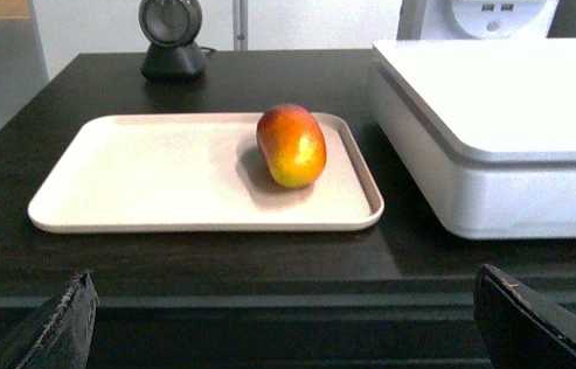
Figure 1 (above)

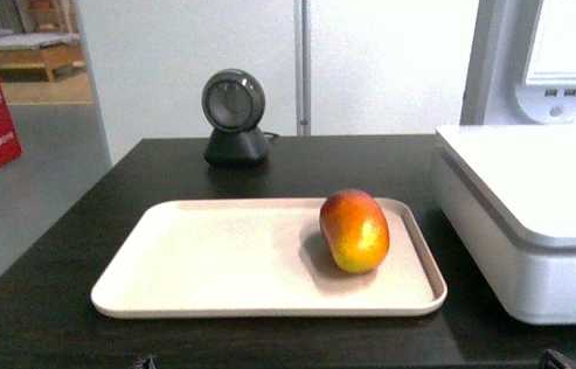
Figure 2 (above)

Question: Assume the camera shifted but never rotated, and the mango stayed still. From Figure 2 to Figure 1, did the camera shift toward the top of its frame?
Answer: no

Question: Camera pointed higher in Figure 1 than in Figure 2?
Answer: no

